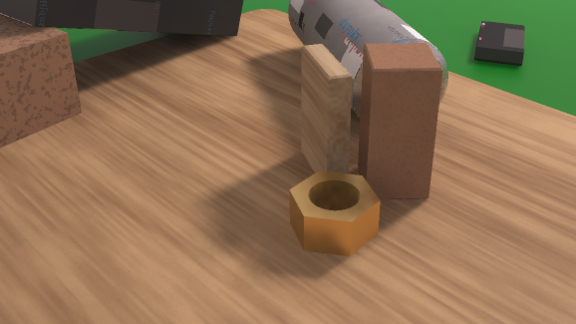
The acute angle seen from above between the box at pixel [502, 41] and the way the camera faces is 20 degrees.
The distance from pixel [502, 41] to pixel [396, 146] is 20.0 centimeters.
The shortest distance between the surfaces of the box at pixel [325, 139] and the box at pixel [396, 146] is 0.7 centimeters.
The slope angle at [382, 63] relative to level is 0 degrees.
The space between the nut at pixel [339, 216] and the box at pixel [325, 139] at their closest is 0.8 centimeters.
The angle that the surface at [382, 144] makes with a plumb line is 0 degrees.
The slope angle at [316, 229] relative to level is 90 degrees.
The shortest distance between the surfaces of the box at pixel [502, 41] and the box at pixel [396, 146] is 14.7 centimeters.
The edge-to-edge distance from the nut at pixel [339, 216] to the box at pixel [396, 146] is 0.6 centimeters.
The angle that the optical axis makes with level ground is 33 degrees.
